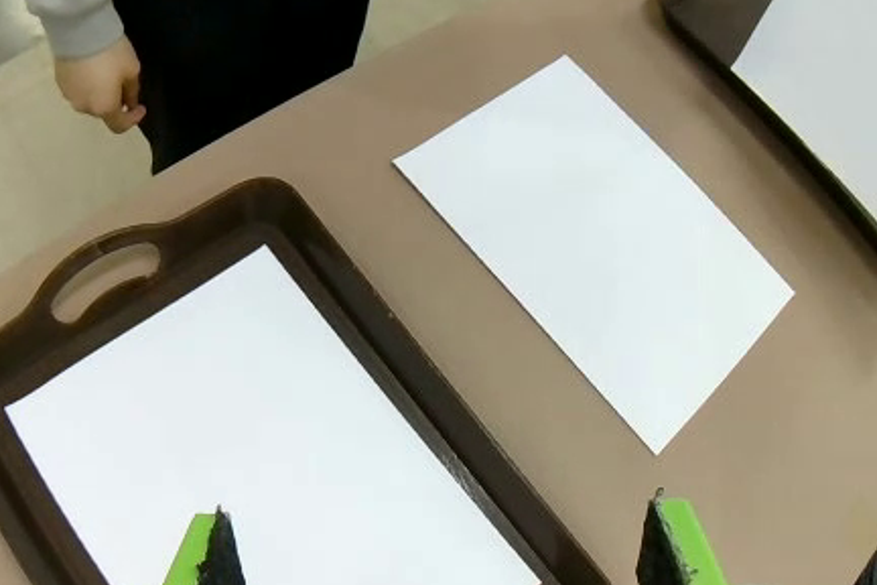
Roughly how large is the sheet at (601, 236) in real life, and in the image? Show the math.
Physical span ~ 29.3 cm
Edges: (486, 108), (726, 375)
Apparent span = sqrt((726 - 486)**2 + (375 - 108)**2) = 359 px
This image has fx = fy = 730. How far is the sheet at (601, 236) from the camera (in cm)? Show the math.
Depth = focal length * physical span / apparent span = 730 * 29.3 / 359 = 59.6 cm
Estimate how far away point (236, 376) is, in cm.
46.6
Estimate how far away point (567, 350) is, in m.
0.524
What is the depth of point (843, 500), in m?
0.521
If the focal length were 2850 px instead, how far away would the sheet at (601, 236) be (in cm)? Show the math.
Depth = focal length * physical span / apparent span = 2850 * 29.3 / 359 = 232.6 cm
